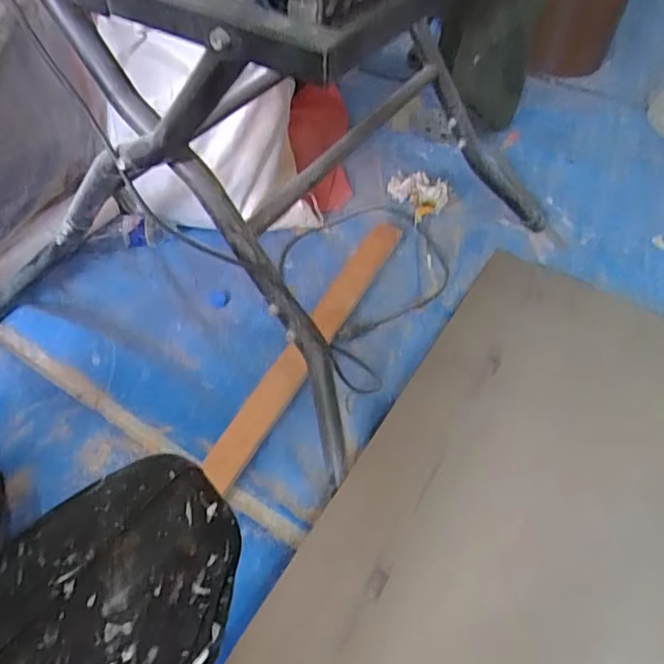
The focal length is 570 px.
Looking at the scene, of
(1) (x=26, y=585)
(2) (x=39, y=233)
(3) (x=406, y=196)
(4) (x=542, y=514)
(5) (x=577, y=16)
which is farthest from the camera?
(5) (x=577, y=16)

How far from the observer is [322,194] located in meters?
1.152

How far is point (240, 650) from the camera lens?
1.906 ft

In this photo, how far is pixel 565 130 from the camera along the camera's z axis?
144.3cm

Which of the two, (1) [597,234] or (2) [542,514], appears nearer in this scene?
(2) [542,514]

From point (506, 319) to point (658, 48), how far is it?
4.222ft

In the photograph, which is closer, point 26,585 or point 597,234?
point 26,585

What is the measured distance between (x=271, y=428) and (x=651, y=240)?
88.6 centimetres

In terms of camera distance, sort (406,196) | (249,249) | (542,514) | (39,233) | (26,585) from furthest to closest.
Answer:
(406,196)
(39,233)
(542,514)
(249,249)
(26,585)

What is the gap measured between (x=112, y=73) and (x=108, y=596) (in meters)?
0.509

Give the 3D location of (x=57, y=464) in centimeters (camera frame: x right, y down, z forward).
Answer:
(-39.4, 19.1, 81.8)

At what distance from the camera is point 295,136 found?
1503mm

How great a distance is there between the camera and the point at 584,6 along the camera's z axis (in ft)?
4.887

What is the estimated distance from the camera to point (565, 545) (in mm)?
762

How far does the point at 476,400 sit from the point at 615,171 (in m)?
0.810

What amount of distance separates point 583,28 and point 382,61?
0.551 meters

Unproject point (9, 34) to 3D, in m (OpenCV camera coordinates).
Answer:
(-0.425, -0.393, 0.752)

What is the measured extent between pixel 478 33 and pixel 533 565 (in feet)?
3.882

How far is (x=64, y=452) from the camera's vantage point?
32.12 inches

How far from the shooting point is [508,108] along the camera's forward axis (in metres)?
1.330

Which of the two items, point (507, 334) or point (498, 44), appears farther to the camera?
point (498, 44)

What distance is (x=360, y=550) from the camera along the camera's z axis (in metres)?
0.672

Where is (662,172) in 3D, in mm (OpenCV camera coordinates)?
(765, -369, 1319)
